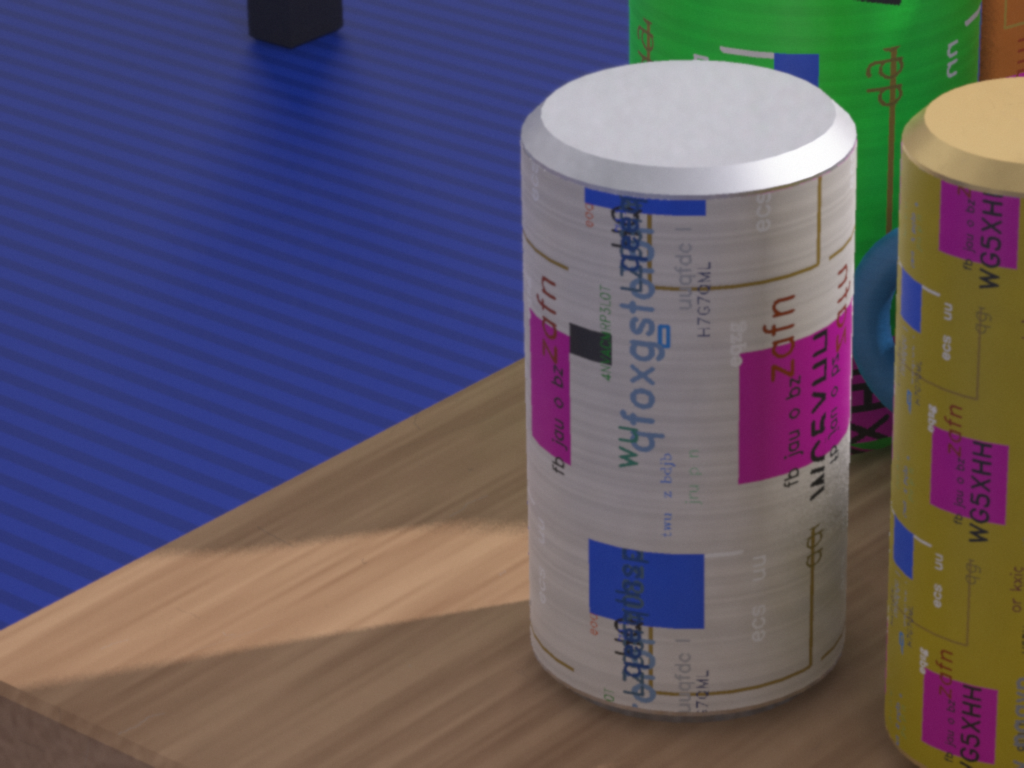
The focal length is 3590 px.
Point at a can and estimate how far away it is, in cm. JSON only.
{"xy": [688, 385], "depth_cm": 69.4}
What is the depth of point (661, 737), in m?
0.726
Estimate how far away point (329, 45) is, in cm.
302.0
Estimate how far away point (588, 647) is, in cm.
72.8
